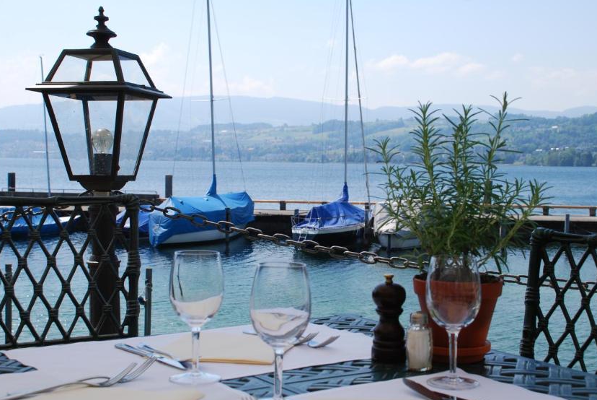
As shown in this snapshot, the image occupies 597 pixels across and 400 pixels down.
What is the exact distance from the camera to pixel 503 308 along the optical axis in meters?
16.1

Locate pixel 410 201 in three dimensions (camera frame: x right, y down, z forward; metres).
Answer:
(0.25, 0.00, 1.68)

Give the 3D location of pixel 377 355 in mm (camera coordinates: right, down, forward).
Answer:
(181, 357, 1715)

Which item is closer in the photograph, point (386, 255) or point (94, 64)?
point (94, 64)

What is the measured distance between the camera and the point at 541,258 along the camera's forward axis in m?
2.23

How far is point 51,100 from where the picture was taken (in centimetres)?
361

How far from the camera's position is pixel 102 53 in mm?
3592

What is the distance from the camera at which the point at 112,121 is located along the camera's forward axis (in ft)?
11.9

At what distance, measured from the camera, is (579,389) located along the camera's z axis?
1.50 metres

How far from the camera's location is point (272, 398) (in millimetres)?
1367

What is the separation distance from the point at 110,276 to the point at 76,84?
0.97 metres

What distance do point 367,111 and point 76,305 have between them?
96.4ft

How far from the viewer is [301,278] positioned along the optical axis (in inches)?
51.1

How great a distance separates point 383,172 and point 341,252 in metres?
1.99

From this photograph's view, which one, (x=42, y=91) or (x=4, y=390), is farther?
(x=42, y=91)

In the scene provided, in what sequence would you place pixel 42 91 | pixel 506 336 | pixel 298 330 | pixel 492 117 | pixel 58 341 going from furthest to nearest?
pixel 506 336, pixel 42 91, pixel 58 341, pixel 492 117, pixel 298 330

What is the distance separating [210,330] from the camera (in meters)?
2.03

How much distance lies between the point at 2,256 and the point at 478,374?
23.8m

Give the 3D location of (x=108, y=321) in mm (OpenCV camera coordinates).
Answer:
(-780, 500, 3099)

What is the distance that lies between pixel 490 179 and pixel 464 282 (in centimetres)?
28

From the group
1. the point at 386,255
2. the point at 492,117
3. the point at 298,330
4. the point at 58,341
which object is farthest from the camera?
the point at 386,255

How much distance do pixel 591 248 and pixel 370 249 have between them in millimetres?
23891

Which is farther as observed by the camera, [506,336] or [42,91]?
[506,336]
